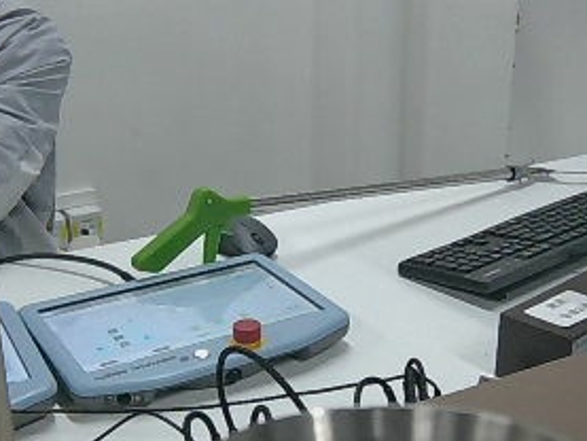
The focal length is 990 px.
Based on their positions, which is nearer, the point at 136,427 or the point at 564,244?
the point at 136,427

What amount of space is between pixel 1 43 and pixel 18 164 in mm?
165

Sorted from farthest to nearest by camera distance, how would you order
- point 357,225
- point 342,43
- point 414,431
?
point 342,43 > point 357,225 > point 414,431

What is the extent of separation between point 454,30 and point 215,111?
0.71 meters

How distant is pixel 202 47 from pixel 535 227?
1.59m

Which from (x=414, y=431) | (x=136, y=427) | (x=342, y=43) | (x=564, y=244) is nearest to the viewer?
(x=414, y=431)

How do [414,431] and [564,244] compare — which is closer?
[414,431]

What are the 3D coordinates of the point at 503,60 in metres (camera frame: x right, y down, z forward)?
(0.498, -0.378, 2.363)

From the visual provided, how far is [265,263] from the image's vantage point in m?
1.16

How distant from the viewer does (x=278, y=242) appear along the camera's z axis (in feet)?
4.21

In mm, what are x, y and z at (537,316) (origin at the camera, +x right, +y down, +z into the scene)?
(234, 93, 940)

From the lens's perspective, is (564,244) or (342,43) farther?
(342,43)

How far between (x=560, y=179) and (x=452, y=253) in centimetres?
44.1

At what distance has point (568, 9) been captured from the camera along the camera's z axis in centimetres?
237.2

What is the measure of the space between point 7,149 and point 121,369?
472mm

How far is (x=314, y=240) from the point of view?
52.04 inches

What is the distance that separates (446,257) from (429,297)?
0.257ft

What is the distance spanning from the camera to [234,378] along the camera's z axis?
949 millimetres

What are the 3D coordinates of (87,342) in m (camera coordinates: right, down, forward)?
(-0.205, 0.122, 0.982)

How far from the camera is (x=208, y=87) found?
275.6 centimetres

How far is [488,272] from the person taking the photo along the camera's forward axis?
3.785 ft

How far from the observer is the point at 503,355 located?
95.3cm

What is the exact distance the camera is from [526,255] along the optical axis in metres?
1.20
